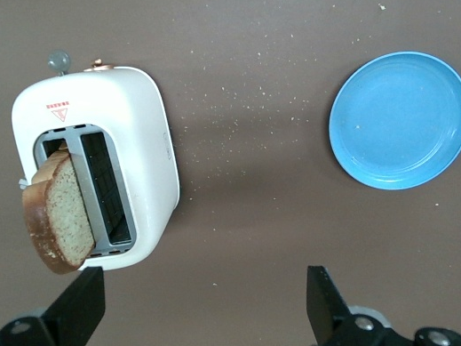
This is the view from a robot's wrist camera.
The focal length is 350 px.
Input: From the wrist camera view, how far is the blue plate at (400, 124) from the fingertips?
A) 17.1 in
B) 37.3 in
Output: A)
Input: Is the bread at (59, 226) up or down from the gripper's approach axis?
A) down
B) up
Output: A)
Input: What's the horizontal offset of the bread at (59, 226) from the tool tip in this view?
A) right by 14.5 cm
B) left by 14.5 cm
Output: B)
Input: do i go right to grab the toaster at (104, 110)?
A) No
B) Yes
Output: A)
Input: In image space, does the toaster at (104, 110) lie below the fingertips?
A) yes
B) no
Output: B)
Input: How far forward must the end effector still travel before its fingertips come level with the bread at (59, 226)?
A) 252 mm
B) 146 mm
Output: B)
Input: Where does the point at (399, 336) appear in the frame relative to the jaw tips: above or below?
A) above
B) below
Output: B)
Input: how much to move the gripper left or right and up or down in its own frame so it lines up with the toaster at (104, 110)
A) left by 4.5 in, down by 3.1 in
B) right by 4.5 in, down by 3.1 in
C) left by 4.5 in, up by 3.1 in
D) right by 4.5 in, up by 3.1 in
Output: C)
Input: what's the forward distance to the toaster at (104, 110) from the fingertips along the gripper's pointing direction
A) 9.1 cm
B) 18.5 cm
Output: B)
